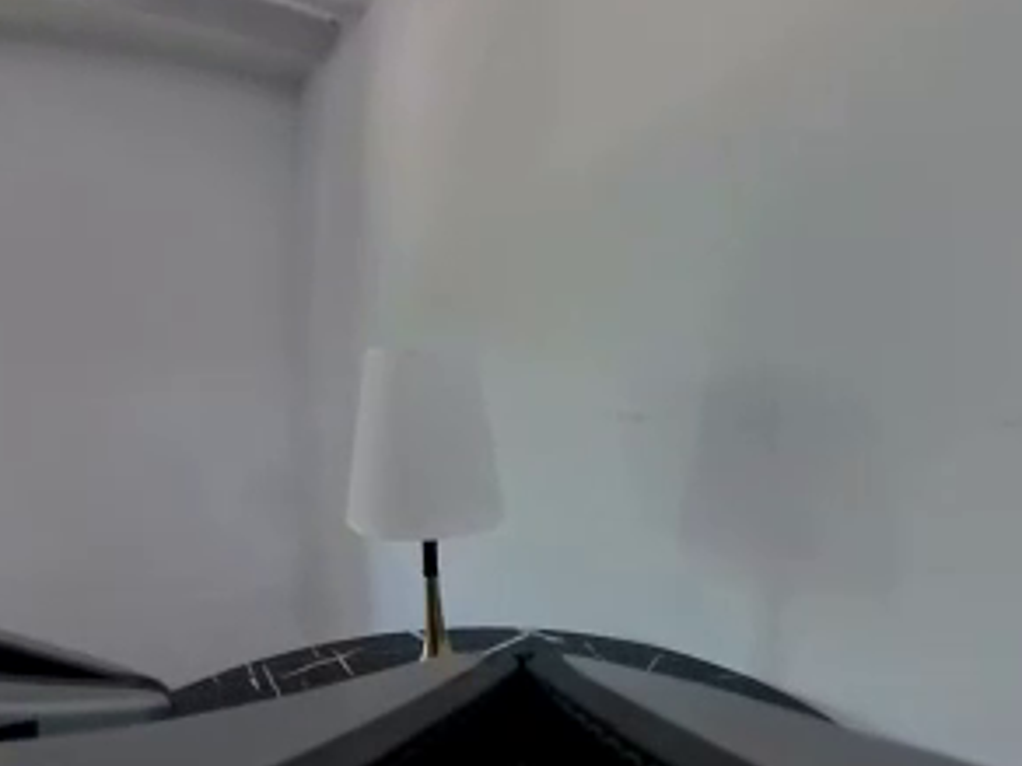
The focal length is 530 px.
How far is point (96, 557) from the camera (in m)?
1.202
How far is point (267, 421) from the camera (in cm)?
155.9
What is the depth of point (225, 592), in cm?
147.1
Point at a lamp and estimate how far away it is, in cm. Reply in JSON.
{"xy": [421, 470], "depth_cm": 46.4}
